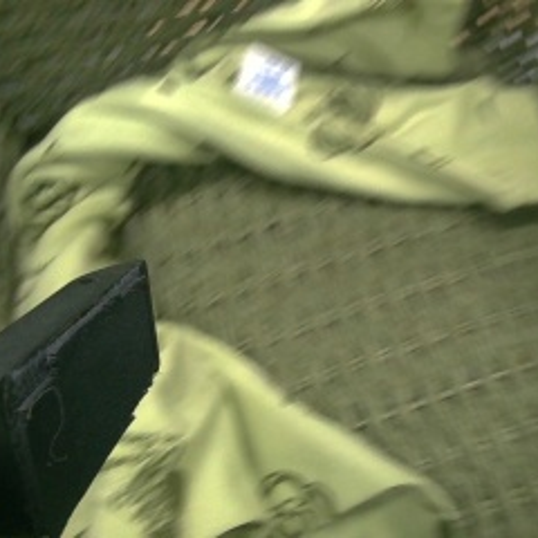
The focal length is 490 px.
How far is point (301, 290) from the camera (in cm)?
22.4
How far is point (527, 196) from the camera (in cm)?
23.6
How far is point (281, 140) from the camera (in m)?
0.238
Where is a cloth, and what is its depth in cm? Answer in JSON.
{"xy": [379, 153], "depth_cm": 24.0}
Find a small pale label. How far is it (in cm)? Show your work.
Pixel: (267, 75)
Endpoints: (242, 66), (295, 90)
Apparent span = sqrt((295 - 242)**2 + (90 - 66)**2) = 58 px
Physical span ~ 2.8 cm
Distance = focal length * physical span / apparent span = 490 * 2.8 / 58 = 23.7 cm
